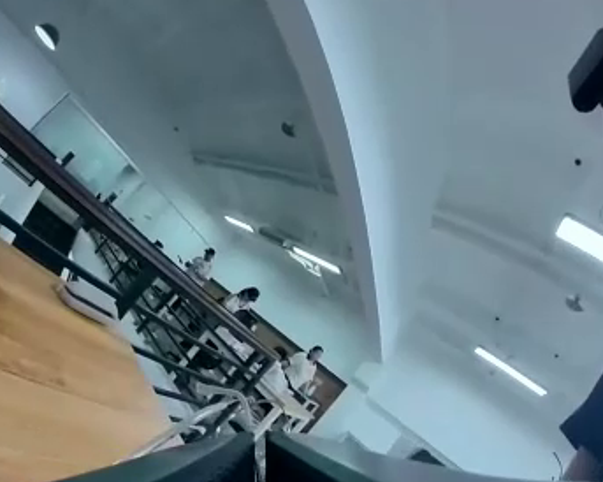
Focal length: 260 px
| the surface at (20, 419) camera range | 15 cm. |
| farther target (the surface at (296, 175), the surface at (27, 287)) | The surface at (296, 175). |
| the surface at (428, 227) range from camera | 328 cm. |
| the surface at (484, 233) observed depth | 311 cm. |
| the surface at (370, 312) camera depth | 324 cm. |
